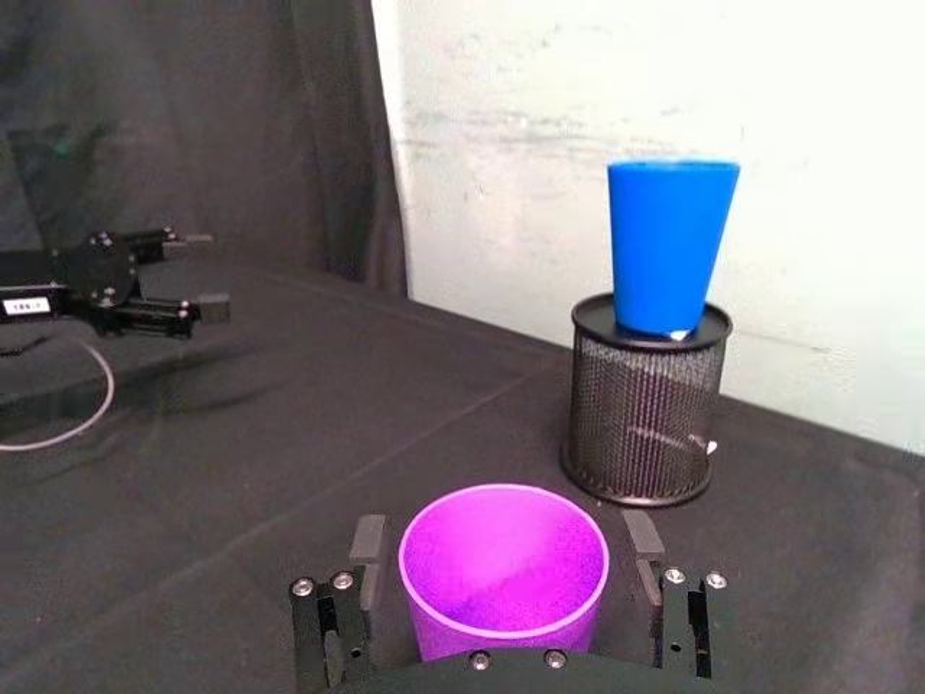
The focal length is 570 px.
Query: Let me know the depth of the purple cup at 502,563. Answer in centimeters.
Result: Depth: 21 centimeters.
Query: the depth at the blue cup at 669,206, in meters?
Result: Roughly 0.26 meters from the viewpoint.
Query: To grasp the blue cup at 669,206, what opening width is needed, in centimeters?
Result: The blue cup at 669,206: about 5 centimeters.
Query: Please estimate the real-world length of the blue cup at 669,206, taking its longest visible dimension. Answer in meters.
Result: Looks like 0.08 meters.
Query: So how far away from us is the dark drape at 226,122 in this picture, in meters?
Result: Its depth is about 0.82 meters.
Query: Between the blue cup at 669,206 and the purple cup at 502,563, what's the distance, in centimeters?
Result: Straight line: 17 centimeters.
